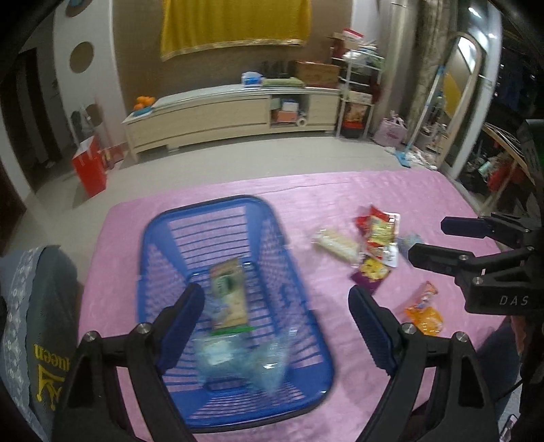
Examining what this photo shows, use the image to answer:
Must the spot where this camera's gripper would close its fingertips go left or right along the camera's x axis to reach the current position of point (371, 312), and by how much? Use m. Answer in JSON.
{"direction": "right", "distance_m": 0.044}

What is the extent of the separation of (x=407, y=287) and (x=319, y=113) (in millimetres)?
1579

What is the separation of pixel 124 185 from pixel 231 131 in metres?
0.896

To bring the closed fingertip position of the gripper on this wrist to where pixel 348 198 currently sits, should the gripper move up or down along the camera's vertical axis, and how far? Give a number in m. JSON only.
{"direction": "up", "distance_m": 0.108}

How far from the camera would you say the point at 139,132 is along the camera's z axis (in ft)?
3.903

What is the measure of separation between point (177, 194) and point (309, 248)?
1.109 feet

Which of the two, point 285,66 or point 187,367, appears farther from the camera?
point 285,66

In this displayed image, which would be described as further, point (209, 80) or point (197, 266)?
point (209, 80)

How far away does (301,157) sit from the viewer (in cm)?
139.3

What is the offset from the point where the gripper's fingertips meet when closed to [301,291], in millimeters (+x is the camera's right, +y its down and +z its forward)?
(26, 28, 67)

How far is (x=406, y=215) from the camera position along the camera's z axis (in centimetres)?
45.6

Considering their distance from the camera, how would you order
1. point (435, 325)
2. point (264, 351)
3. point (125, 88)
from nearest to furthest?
point (264, 351) → point (435, 325) → point (125, 88)

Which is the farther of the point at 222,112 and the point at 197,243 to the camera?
the point at 222,112

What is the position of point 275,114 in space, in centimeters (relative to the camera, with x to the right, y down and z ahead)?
(-0.1, -89.8, 146.3)

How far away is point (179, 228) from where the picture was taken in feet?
0.902

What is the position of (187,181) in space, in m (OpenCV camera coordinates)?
(-0.544, -0.289, 1.189)

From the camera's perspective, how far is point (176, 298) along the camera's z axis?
0.273 meters

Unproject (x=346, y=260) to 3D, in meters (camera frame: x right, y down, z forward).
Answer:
(0.131, 0.059, 0.368)

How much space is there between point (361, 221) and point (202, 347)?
37.7 cm

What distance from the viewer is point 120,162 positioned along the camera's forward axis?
4.548 feet

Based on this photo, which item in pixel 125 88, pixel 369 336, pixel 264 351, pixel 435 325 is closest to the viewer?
pixel 369 336

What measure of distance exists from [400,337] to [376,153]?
5.903 feet

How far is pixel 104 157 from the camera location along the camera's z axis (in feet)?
4.053

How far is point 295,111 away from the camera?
4.758ft

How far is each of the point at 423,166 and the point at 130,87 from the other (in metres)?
2.681

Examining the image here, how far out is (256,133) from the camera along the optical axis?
1509 mm

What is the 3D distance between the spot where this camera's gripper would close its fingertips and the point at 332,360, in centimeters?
10.0
